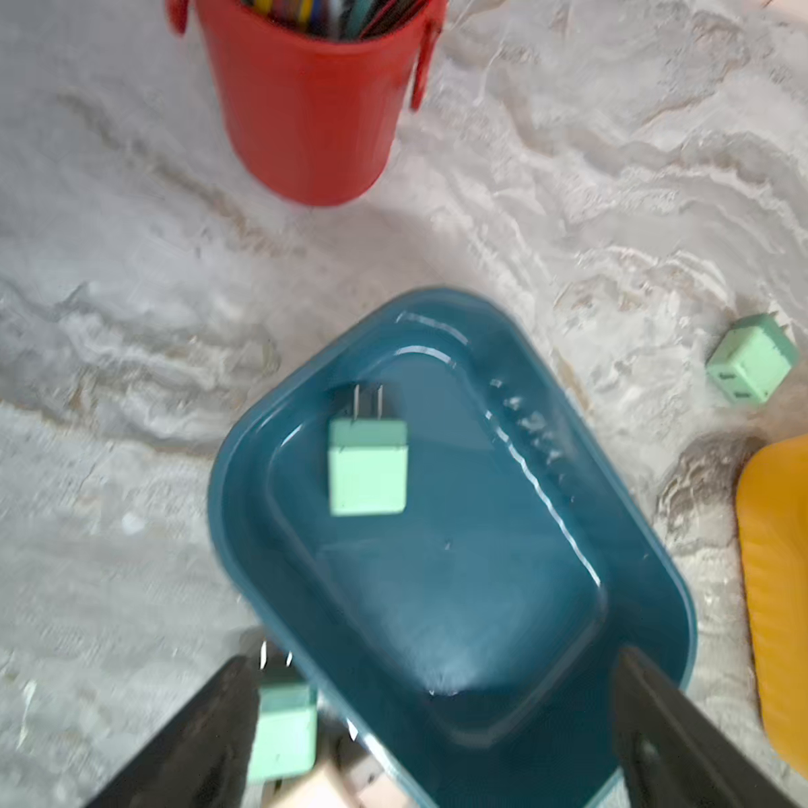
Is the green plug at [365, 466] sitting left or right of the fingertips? Aligning the TCP with the green plug at [365, 466] requires a shift to the left.
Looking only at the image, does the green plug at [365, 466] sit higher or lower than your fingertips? The green plug at [365, 466] is higher in the image.
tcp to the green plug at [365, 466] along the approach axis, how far The approach-axis offset between the TCP and the green plug at [365, 466] is 132 mm.
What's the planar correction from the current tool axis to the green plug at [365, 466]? The alignment correction needed for the green plug at [365, 466] in gripper coordinates is 35 mm to the left and 40 mm down.
